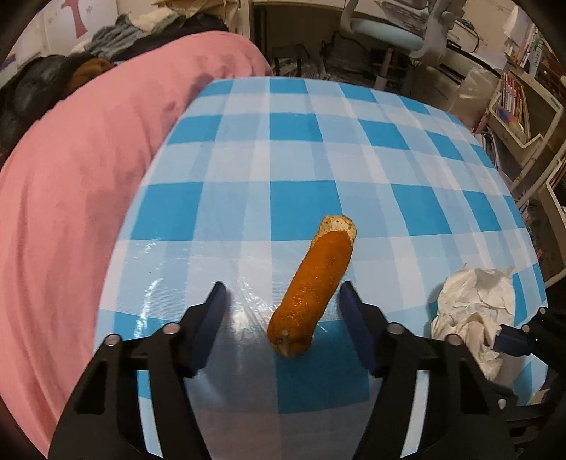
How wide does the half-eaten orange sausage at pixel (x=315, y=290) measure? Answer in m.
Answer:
0.024 metres
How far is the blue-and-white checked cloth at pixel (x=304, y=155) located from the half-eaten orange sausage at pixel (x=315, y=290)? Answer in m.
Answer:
0.132 metres
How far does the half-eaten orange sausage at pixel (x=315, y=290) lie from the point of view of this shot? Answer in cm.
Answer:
11.1 centimetres
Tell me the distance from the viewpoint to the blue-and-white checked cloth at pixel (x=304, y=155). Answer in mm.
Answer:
196 millimetres
